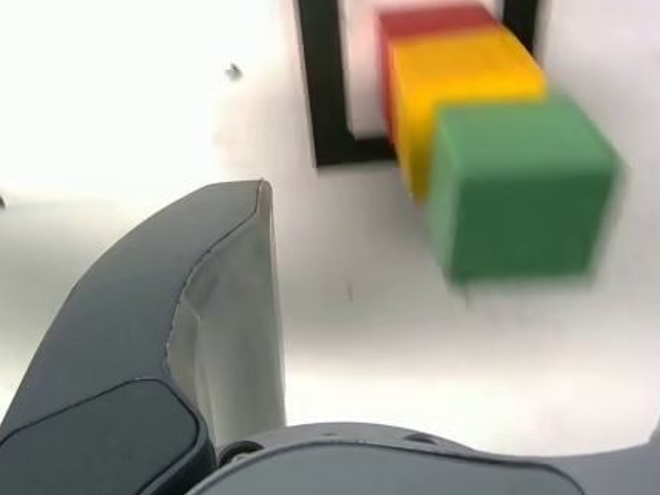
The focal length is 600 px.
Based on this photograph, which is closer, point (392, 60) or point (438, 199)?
point (438, 199)

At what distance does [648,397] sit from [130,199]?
33.4 centimetres

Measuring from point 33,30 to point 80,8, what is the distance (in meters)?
0.024

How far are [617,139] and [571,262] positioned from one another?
0.442ft

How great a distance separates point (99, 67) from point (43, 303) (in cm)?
15.5

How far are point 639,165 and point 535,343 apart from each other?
0.120m

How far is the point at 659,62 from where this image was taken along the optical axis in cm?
26.2

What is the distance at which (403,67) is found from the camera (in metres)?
0.200

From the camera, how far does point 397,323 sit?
0.351m

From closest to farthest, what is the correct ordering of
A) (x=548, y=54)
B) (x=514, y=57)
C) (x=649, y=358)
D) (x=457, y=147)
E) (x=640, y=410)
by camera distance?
1. (x=457, y=147)
2. (x=514, y=57)
3. (x=548, y=54)
4. (x=649, y=358)
5. (x=640, y=410)

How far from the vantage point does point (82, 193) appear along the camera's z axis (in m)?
0.290

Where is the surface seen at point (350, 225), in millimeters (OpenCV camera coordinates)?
(10, -11, 308)

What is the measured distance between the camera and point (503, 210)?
0.533ft

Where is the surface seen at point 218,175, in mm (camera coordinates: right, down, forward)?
(-54, -35, 287)

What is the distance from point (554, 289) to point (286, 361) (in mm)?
158

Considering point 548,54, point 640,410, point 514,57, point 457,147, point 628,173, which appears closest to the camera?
point 457,147

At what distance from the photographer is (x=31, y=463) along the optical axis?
0.065 m

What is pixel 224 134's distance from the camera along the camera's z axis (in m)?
0.274

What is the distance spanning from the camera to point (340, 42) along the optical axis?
25.0cm

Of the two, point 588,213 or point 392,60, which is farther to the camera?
point 392,60

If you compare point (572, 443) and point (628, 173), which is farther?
point (572, 443)

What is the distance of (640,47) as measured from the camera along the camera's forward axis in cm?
25.7

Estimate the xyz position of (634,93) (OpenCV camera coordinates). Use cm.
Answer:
(12.9, -6.6, 27.0)
